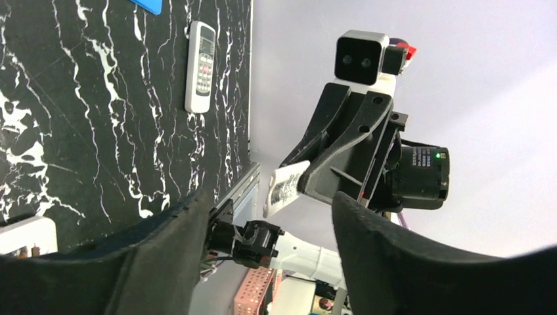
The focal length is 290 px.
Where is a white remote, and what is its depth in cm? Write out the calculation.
Location: (201, 32)
Endpoints: (197, 112), (203, 22)
Size in pixels = √((203 − 197)² + (112 − 22)²) = 90 px
Actual size ≈ 13.3 cm
Depth = focal length × actual size ÷ size in pixels = 290 × 13.3 ÷ 90 = 42.9 cm
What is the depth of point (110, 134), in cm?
31.0
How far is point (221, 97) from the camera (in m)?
0.546
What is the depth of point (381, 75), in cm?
26.1
